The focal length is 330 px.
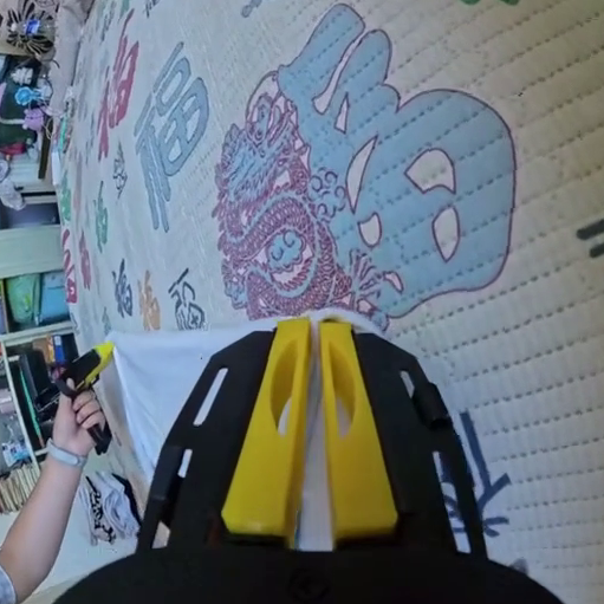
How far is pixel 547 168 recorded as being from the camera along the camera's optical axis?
0.10 meters

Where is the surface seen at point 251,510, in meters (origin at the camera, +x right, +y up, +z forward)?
(-0.011, -0.042, 0.059)

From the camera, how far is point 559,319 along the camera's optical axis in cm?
10.6

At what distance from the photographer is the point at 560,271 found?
104 millimetres

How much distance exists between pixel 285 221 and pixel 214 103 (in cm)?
13.4

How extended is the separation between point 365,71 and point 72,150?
1016mm

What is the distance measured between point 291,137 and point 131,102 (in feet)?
1.07

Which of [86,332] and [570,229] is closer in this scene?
[570,229]

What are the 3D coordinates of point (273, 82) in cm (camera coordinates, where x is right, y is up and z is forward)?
(-1.9, 14.1, 19.0)

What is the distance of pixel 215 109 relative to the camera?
23.8 centimetres

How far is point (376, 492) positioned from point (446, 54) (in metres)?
0.17

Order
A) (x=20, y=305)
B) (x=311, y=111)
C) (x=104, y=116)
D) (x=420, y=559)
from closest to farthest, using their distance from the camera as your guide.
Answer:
(x=420, y=559), (x=311, y=111), (x=104, y=116), (x=20, y=305)

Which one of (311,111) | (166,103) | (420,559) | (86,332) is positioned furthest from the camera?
(86,332)

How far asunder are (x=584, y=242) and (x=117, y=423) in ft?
2.93

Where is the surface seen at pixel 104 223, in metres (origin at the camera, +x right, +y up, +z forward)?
(-0.320, 0.131, 0.485)

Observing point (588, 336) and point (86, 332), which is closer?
point (588, 336)

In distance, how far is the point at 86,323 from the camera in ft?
2.64

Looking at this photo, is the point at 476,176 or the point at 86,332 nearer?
the point at 476,176

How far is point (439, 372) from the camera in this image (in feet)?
0.47

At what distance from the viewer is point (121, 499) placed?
83.5 cm

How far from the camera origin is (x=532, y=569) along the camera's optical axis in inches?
4.29

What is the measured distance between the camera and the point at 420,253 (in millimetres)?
143

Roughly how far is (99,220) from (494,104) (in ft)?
1.91
